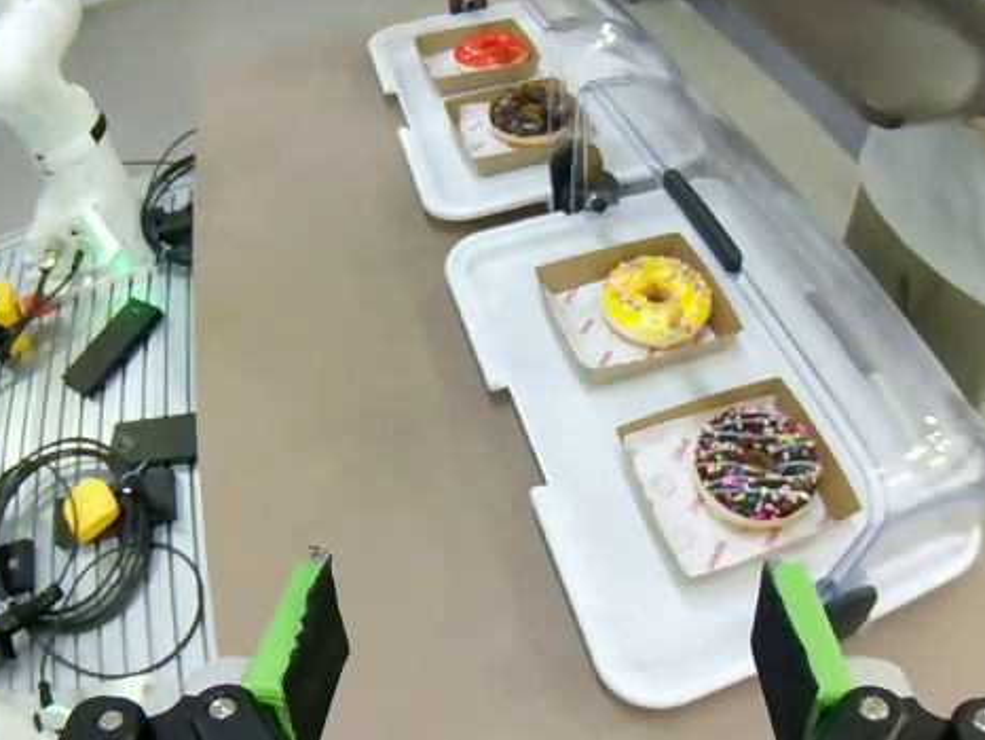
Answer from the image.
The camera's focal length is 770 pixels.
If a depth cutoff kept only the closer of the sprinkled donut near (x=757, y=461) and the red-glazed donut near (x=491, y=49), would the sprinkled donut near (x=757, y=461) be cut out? no
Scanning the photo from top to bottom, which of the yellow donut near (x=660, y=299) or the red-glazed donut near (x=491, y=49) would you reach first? the red-glazed donut
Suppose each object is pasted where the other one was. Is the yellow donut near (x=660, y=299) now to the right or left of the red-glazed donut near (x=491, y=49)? left
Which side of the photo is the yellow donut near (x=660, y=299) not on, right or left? left
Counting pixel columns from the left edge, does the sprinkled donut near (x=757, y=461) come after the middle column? yes
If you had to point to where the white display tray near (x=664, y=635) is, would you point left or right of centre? right
